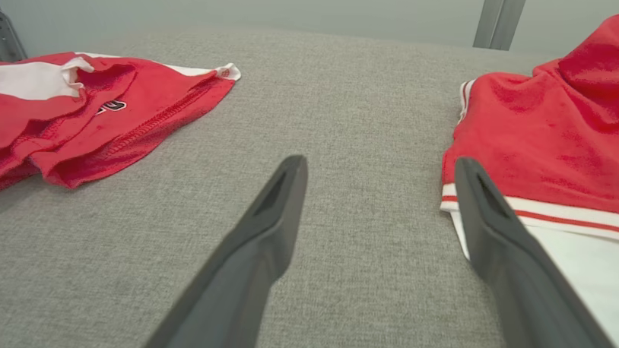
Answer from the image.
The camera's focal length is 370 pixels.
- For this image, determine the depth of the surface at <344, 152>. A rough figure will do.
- Approximately 25 centimeters.
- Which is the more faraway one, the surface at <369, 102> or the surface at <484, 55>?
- The surface at <484, 55>.
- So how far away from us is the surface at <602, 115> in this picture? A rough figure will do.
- Approximately 23 centimeters.
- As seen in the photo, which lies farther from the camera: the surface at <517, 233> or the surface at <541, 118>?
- The surface at <541, 118>.
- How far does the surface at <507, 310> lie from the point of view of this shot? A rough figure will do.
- Approximately 7 centimeters.
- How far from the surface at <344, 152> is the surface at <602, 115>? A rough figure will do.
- Approximately 19 centimeters.
